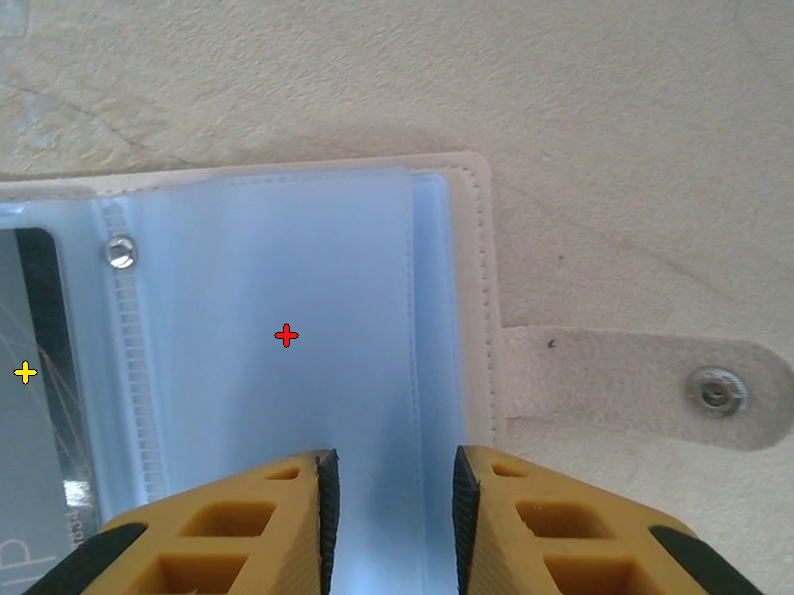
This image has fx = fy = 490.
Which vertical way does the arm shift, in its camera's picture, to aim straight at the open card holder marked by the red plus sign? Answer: Up
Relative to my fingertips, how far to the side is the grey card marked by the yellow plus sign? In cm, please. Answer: 7.4 cm left
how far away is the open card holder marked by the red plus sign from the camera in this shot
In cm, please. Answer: 10.3 cm
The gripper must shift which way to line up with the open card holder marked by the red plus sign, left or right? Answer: Left
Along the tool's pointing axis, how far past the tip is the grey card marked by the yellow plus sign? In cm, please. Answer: 0.9 cm
